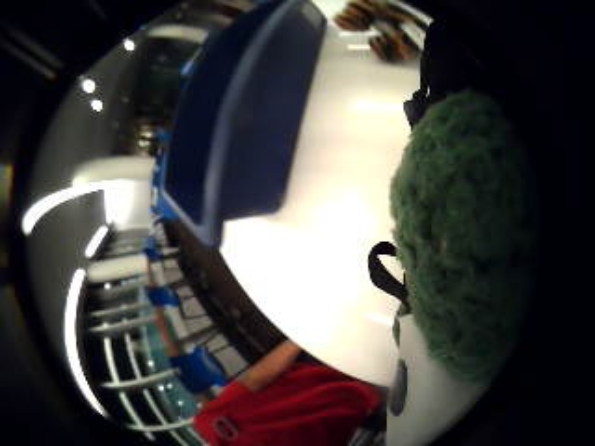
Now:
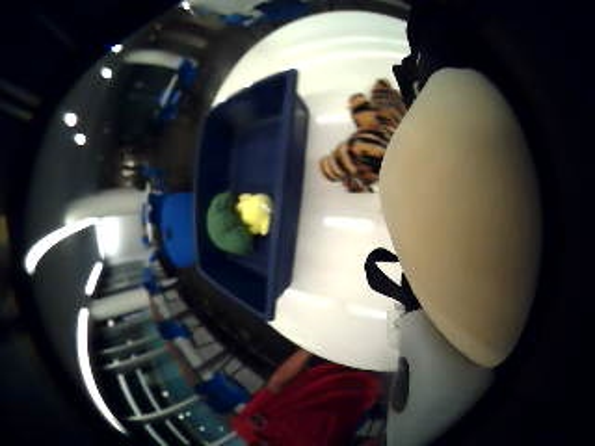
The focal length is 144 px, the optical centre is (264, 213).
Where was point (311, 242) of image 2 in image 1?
[335, 140]
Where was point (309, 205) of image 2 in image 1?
[332, 90]
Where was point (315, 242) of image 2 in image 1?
[342, 139]
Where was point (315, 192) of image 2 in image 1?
[340, 75]
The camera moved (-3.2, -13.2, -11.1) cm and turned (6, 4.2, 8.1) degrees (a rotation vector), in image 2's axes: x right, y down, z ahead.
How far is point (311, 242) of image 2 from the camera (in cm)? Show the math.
Match in image 1: (335, 140)
Lens distortion: too large to triangulate
Estimated depth ≈ 26.6 cm
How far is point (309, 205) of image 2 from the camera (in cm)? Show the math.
Match in image 1: (332, 90)
Lens distortion: too large to triangulate
Estimated depth ≈ 26.3 cm
